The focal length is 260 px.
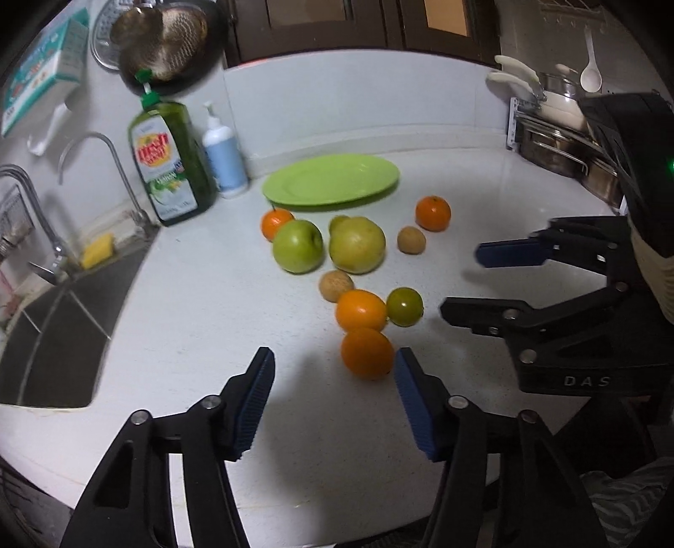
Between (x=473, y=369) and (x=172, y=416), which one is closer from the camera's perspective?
(x=172, y=416)

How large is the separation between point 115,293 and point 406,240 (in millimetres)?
430

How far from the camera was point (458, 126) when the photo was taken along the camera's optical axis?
52.0cm

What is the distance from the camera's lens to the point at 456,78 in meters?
0.427

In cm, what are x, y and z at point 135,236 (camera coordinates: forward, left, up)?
(42.4, 42.1, 10.5)

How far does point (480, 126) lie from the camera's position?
52.8 cm

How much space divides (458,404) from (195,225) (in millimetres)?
433

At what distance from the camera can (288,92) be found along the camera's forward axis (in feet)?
1.320

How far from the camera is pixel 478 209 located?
0.310 m

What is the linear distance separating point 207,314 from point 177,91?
0.450m

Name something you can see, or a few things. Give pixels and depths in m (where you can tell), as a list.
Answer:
- large yellow-green fruit [357,245]: 0.214 m
- green dish soap bottle [169,160]: 0.320 m
- green apple [297,245]: 0.223 m
- white counter [190,304]: 0.240 m
- white pump bottle [224,158]: 0.381 m
- yellow sponge [98,250]

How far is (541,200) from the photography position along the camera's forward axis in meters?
0.329

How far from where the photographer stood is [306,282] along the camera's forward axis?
0.795ft

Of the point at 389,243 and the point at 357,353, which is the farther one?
the point at 389,243

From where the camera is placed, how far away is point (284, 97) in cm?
40.8

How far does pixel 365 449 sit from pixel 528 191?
1.602 feet

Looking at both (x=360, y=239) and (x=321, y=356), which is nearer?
(x=321, y=356)

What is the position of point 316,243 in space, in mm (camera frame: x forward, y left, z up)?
(234, 16, 39)
